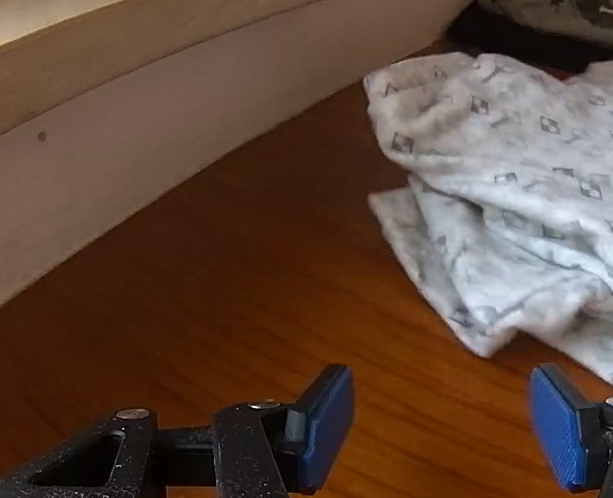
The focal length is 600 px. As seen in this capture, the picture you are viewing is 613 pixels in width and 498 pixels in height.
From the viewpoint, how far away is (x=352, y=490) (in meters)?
0.177

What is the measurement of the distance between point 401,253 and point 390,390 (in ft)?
0.220

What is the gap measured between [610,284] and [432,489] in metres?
0.104

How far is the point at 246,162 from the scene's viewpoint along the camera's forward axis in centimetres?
33.4

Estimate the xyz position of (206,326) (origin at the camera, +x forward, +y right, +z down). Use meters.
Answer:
(0.234, -0.040, 0.030)

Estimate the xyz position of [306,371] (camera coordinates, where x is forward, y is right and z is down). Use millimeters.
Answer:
(217, -1, 45)

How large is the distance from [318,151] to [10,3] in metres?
0.195

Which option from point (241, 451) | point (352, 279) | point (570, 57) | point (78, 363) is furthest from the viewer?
point (570, 57)

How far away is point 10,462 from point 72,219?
116 mm

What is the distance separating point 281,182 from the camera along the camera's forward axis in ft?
1.041

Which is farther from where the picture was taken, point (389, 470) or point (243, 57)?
point (243, 57)

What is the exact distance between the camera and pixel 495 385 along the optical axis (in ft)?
0.685

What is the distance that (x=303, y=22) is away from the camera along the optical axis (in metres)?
0.353

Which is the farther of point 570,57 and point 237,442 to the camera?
point 570,57

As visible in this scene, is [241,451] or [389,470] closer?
[241,451]

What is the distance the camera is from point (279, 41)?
34.1 centimetres

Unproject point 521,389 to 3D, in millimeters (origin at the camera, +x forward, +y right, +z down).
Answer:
(206, 78, 53)

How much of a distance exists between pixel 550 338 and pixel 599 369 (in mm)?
24

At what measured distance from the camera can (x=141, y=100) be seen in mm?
270

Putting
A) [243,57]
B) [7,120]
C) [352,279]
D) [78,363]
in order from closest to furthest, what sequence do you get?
[7,120]
[78,363]
[352,279]
[243,57]

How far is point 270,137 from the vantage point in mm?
355

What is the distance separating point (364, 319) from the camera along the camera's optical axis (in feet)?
0.784

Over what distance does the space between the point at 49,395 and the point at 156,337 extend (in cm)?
4.9
